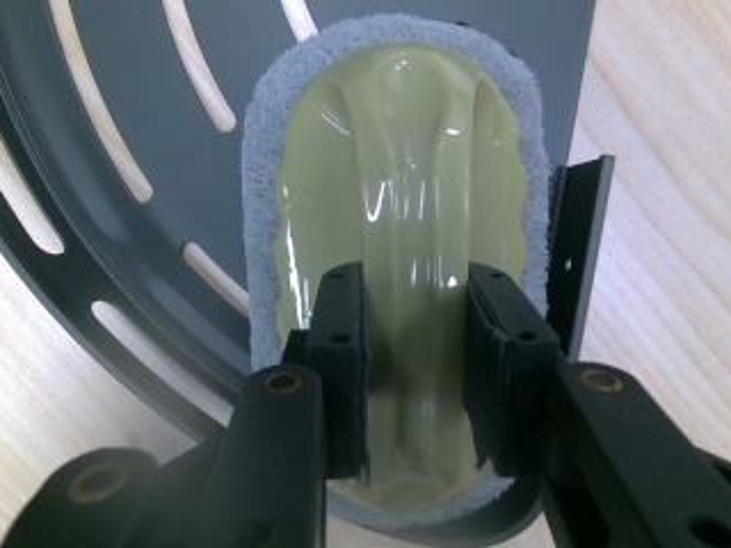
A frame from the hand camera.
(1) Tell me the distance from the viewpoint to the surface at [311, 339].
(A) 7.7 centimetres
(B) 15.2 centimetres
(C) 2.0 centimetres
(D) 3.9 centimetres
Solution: (A)
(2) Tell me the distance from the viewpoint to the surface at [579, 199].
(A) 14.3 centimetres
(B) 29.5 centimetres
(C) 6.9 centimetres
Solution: (A)
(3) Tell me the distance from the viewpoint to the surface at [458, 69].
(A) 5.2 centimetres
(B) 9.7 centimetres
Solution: (B)
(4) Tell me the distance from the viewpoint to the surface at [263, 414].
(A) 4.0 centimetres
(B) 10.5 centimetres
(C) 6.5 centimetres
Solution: (C)
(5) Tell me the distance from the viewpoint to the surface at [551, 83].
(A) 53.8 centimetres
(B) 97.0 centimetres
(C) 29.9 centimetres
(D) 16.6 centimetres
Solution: (D)
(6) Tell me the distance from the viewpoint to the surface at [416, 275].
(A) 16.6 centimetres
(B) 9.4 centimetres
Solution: (B)
